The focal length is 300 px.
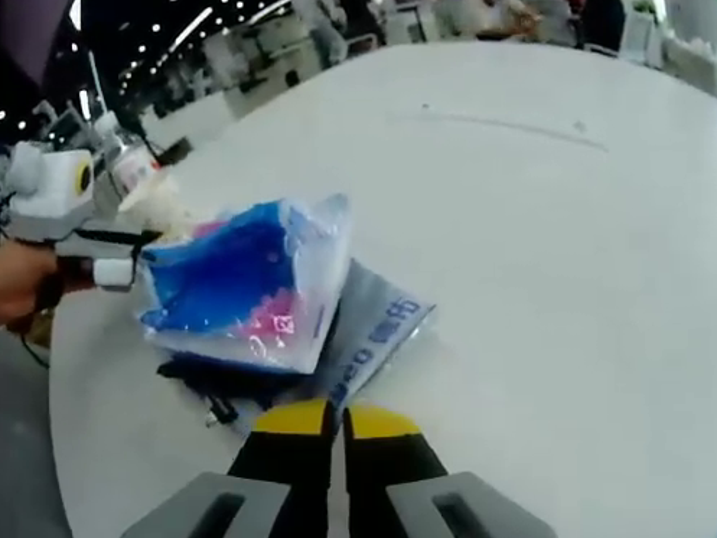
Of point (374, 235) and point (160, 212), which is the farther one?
point (160, 212)

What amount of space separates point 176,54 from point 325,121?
4966 millimetres

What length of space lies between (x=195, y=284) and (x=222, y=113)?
207.0cm

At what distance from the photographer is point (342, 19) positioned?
217.9 cm

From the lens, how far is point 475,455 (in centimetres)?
10.5

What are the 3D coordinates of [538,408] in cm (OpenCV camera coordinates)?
(8.1, 6.1, 10.8)

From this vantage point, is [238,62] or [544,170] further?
[238,62]

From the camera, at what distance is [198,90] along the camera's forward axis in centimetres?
368.9

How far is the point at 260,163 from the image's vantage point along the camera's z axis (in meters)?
0.385

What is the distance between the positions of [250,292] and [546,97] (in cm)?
42.5

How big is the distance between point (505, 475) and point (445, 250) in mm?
133

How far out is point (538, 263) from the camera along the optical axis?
6.21 inches

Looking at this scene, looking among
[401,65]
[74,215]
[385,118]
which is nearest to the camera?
[74,215]

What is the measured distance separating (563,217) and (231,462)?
251mm

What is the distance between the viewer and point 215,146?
559 millimetres

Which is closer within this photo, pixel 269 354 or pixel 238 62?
pixel 269 354

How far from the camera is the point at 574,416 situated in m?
0.099

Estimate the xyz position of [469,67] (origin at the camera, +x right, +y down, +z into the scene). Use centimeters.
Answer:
(22.2, -38.4, 46.7)

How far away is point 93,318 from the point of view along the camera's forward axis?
0.268 m

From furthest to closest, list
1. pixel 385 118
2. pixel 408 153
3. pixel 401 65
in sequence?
1. pixel 401 65
2. pixel 385 118
3. pixel 408 153

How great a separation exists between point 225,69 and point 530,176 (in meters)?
5.227

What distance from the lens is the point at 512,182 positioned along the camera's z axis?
8.29 inches

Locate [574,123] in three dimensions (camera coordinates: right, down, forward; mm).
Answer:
(244, -159, 248)
